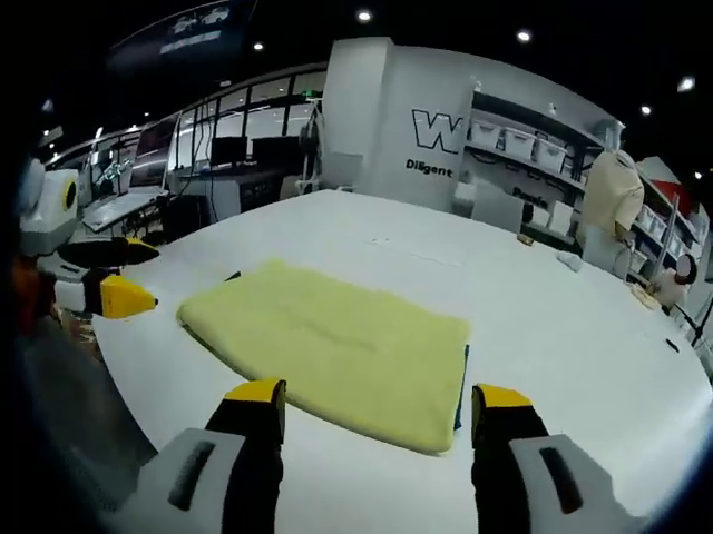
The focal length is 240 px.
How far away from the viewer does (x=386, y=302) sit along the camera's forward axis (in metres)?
0.356

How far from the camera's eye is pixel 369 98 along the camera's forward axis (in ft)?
6.538

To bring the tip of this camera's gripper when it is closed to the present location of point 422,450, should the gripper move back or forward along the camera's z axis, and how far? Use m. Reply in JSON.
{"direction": "forward", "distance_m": 0.039}

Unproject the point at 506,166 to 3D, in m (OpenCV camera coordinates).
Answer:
(1.532, -1.249, 2.079)

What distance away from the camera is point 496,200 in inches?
65.03

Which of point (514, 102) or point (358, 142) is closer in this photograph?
point (514, 102)

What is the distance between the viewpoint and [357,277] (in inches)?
16.54

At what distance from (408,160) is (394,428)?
2.724 metres

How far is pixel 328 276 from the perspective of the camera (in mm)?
406

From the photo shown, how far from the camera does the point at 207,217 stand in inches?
78.21

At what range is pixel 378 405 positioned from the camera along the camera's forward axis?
20.7 centimetres

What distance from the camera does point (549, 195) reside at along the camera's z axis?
2.013m

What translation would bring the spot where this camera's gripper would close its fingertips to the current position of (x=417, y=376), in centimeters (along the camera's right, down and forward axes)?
(4.3, 5.5, 11.7)

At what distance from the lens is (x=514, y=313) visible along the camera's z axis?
0.378m

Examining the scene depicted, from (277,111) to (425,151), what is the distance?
253.0cm

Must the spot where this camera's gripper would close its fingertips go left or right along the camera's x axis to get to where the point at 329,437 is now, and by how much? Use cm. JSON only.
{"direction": "left", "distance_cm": 4.6}

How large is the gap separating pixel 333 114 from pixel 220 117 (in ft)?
10.099

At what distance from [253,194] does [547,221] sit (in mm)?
2875

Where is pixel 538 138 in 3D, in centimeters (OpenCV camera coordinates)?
(149.6, -123.3, 138.7)

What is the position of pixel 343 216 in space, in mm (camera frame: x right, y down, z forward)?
(-83, -206, 761)

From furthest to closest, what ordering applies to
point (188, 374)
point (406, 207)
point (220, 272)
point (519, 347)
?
point (406, 207) > point (220, 272) > point (519, 347) > point (188, 374)

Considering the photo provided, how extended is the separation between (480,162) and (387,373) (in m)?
2.663

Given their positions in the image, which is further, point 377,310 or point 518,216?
point 518,216

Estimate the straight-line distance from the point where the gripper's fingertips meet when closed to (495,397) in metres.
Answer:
0.064

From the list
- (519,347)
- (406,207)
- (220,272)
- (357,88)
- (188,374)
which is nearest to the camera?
(188,374)

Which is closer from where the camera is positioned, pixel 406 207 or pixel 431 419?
pixel 431 419

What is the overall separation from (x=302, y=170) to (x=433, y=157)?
150.9cm
